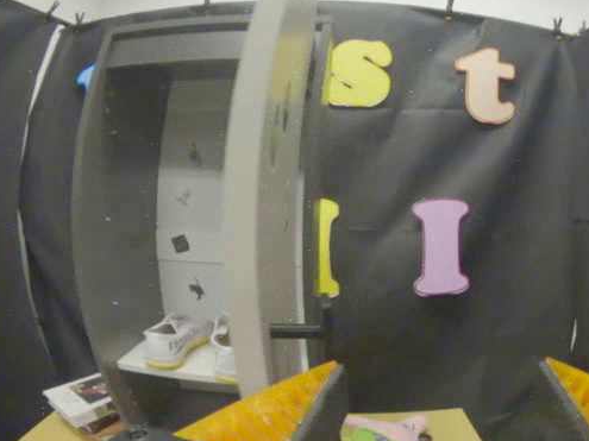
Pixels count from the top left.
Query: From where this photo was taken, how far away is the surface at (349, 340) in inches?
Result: 40.8
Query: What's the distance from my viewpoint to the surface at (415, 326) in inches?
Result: 39.6
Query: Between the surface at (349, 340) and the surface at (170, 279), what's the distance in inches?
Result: 20.4
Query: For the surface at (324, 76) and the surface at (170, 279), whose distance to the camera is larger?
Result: surface at (170, 279)
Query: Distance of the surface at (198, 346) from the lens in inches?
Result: 28.6
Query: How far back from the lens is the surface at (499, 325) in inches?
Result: 37.9
